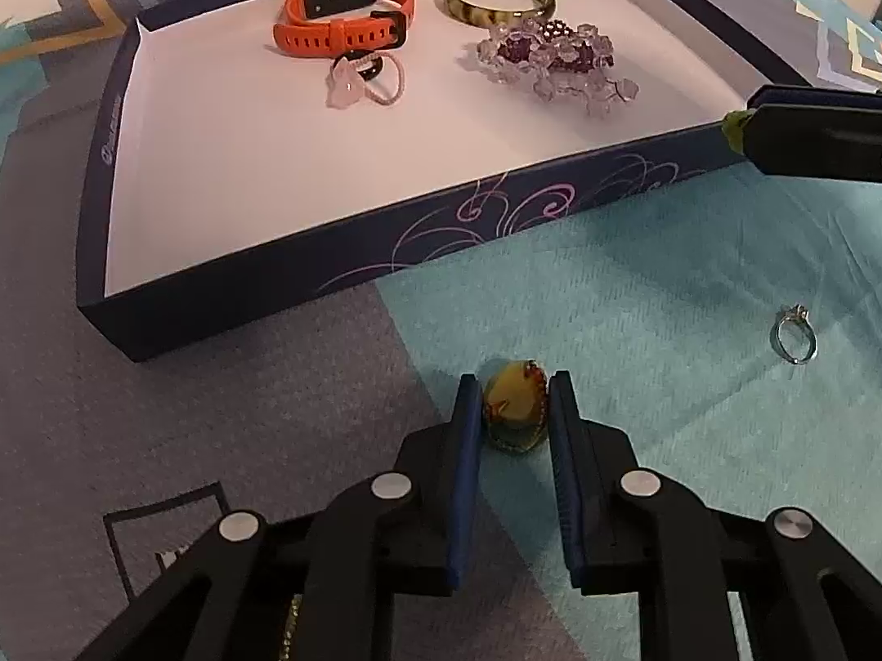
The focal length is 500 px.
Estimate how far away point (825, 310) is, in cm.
16.1
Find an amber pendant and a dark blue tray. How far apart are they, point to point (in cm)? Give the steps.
Amber pendant: at (514, 414), depth: about 11.8 cm
Dark blue tray: at (359, 258), depth: about 13.4 cm
Difference across the image: about 5.7 cm
Depth difference = 13.4 - 11.8 = 1.6 cm
Total distance = sqrt(difference across the image^2 + depth difference^2) = sqrt(5.7^2 + 1.6^2) = 5.9 cm
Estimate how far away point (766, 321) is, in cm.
15.6
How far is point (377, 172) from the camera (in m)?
0.17
